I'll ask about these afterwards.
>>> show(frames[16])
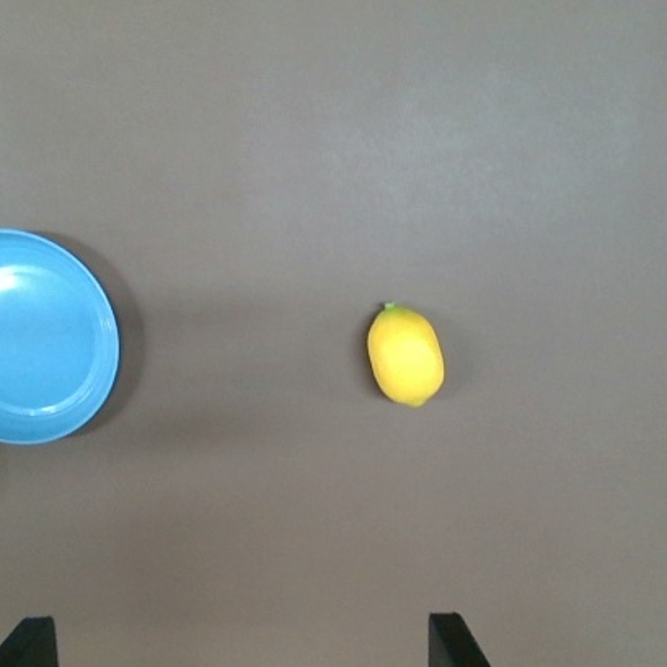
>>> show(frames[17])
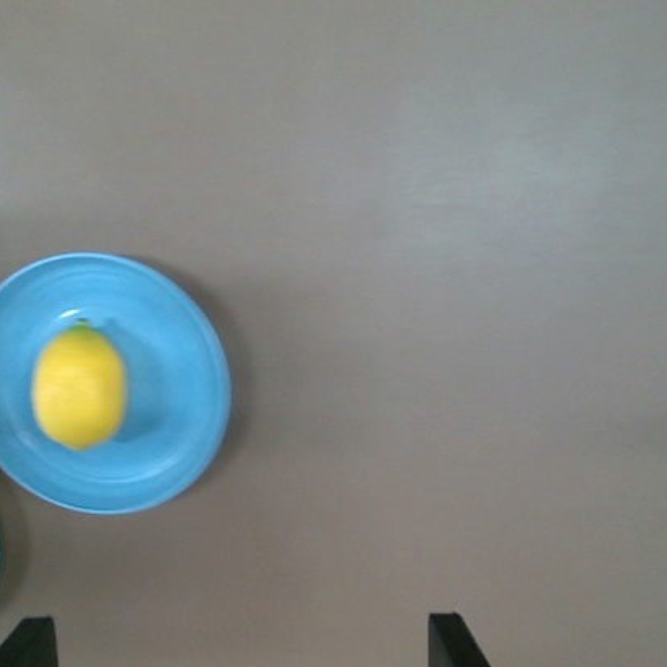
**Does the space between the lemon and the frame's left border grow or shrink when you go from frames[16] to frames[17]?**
Shrink

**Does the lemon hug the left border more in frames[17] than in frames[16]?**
Yes

